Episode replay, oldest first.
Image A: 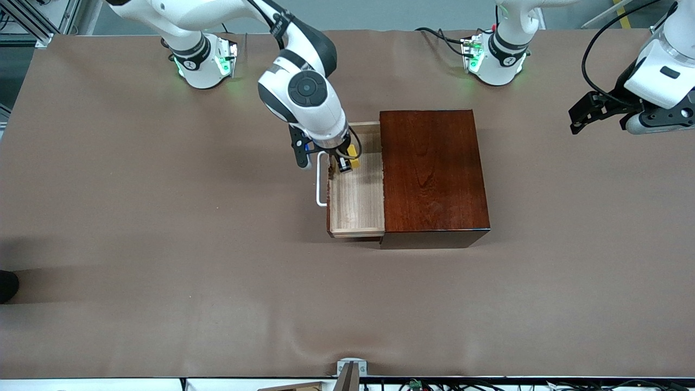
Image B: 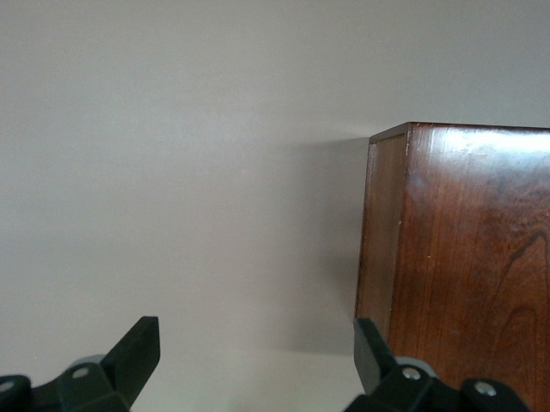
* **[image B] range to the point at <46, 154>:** 61.4 cm
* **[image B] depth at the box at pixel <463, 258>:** 38.1 cm
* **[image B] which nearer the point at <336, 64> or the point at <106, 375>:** The point at <106, 375>
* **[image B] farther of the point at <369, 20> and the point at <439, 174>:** The point at <369, 20>
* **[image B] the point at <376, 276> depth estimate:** 46.9 cm
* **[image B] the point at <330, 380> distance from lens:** 63.6 cm
